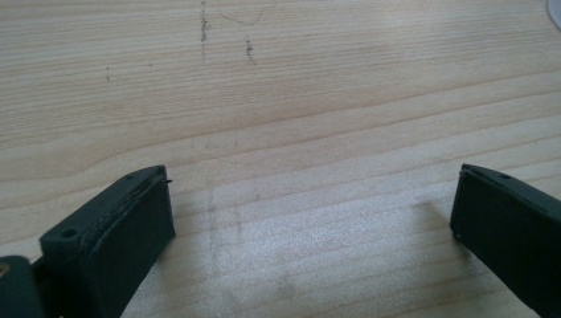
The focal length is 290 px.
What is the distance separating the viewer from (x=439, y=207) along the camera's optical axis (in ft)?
0.332

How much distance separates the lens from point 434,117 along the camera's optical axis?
0.374 feet

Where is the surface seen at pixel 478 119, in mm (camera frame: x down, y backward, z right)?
(-15, -113, 79)

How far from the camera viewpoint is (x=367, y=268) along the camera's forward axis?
0.093 metres

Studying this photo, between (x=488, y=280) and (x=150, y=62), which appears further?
(x=150, y=62)

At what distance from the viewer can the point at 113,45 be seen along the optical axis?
0.441 feet

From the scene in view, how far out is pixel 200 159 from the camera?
4.34 inches

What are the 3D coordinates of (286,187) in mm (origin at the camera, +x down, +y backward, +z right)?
(11, -105, 3)

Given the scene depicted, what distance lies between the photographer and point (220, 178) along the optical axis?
10.7 cm

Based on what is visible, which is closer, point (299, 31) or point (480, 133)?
point (480, 133)

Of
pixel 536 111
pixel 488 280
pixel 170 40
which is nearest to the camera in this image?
pixel 488 280

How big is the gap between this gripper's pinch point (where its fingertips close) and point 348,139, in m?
0.022

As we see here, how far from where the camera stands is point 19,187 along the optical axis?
105 mm

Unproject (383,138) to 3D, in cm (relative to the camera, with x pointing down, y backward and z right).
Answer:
(-0.8, -11.1, 4.0)

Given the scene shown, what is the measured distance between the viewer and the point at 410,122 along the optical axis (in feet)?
0.372

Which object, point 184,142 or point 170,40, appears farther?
point 170,40

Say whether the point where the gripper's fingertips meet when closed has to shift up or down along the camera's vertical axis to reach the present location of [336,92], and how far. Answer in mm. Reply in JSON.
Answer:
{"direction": "up", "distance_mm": 35}

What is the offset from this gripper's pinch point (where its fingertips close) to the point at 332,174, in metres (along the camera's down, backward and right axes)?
(-0.001, 0.005, 0.009)

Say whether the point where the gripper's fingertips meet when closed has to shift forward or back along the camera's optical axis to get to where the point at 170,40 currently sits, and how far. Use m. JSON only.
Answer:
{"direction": "forward", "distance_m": 0.023}

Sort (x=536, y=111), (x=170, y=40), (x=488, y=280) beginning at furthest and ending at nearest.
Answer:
(x=170, y=40)
(x=536, y=111)
(x=488, y=280)

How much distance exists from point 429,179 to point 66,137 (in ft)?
0.467

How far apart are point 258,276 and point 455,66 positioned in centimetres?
12.0

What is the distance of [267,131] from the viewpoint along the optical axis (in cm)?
11.5

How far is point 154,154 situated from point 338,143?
7.2 cm

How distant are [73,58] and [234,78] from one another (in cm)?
7.7

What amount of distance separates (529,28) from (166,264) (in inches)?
7.42
